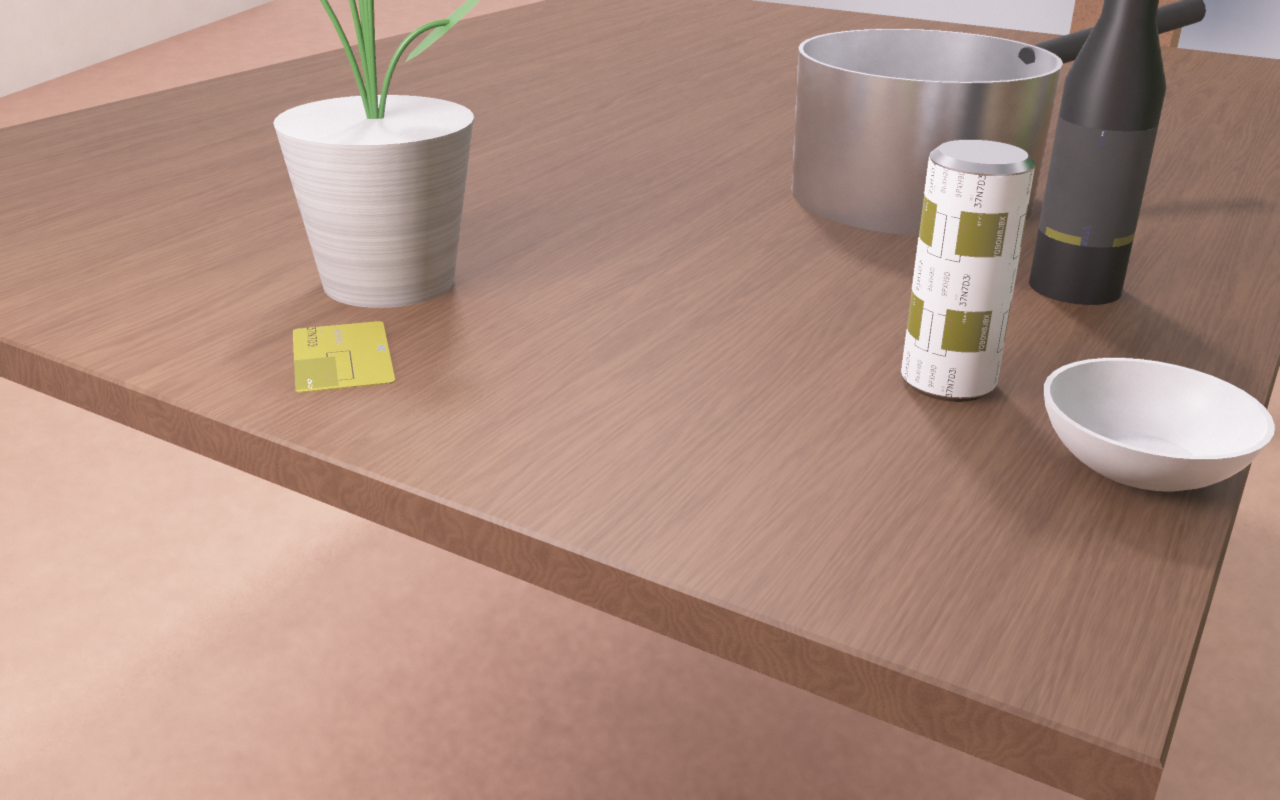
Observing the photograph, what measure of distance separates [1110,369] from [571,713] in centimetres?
84.2

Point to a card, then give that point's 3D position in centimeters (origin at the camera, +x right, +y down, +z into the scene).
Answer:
[341,357], at (-17.3, -2.5, 69.7)

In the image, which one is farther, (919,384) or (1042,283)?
(1042,283)

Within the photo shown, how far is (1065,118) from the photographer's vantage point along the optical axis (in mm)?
754

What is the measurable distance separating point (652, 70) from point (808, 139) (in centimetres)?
50.5

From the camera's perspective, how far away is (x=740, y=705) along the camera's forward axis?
52.63 inches

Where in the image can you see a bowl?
(1155, 422)

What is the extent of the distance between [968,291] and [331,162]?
0.37 m

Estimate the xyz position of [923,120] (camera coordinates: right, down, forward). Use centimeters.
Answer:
(20.3, -20.0, 85.9)

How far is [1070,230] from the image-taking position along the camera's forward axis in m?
0.77

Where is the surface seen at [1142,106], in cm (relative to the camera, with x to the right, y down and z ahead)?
(30.4, -17.8, 72.8)

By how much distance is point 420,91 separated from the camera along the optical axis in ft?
4.19

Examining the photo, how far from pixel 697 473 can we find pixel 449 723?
0.82m

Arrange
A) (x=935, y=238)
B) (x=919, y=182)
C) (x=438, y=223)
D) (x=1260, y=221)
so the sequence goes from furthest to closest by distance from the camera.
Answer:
(x=1260, y=221) > (x=919, y=182) > (x=438, y=223) > (x=935, y=238)

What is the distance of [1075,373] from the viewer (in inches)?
24.64

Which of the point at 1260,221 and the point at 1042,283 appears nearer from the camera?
the point at 1042,283

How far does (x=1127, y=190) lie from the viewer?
753mm

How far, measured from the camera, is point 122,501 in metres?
1.69

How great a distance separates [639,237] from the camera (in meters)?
0.89
